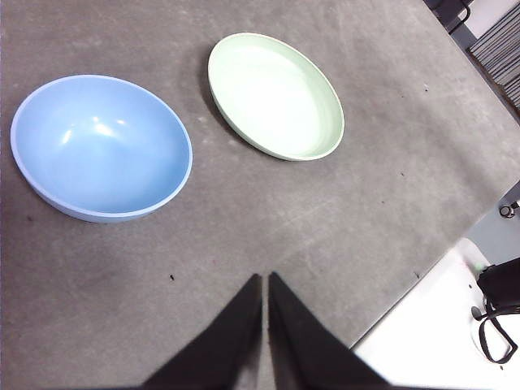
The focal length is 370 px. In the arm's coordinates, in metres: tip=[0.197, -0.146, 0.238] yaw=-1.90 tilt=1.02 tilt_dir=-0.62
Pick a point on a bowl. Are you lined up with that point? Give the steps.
Bowl: pixel (100, 146)
Where the gripper would land, going straight down: (151, 378)
Offset right in the picture ~ -0.082 m
Offset up in the picture ~ 0.185 m
Picture right, in the arm's axes = (cos(yaw), sin(yaw)) = (cos(-1.90), sin(-1.90)) = (-0.323, -0.946)
Picture up, in the arm's axes = (-sin(yaw), cos(yaw)) = (0.946, -0.323)
Move = offset right * picture right + offset up * picture up = -0.082 * (-0.323, -0.946) + 0.185 * (0.946, -0.323) = (0.201, 0.018) m
Goal = tip + move = (0.197, -0.146) + (0.201, 0.018) = (0.398, -0.128) m
Length of the move = sqrt(0.201**2 + 0.018**2) = 0.202 m
Lined up (within 0.02 m)? 0.202 >= 0.02, so no
